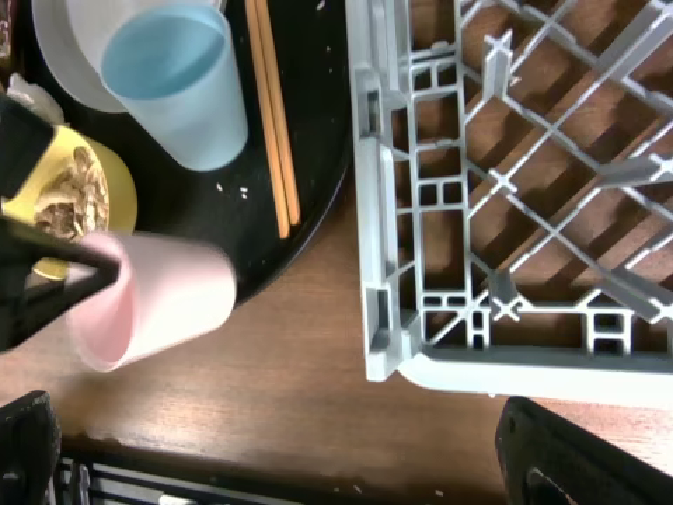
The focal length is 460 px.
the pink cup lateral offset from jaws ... 6.2 cm to the left
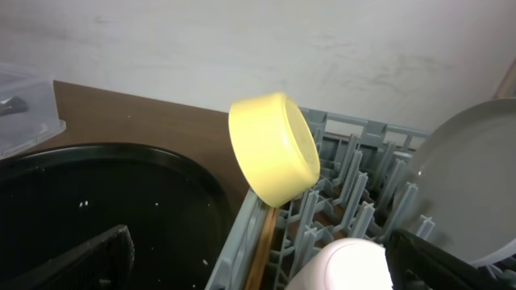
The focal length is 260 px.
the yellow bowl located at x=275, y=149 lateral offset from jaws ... 1.5 cm to the right
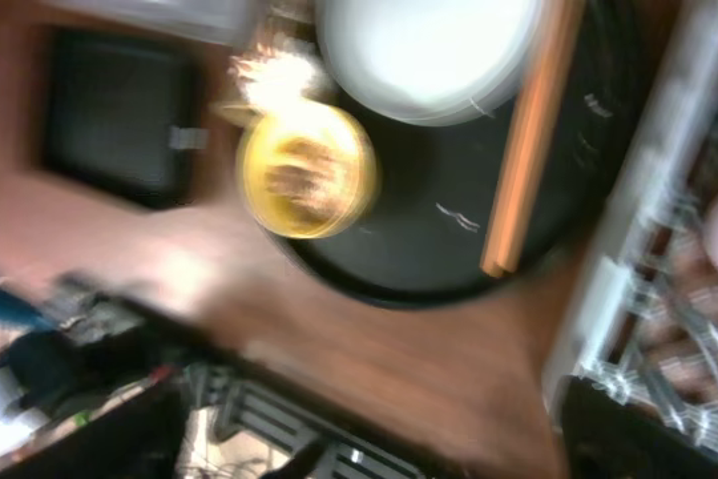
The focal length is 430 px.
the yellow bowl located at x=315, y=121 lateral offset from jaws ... 4.9 cm to the left
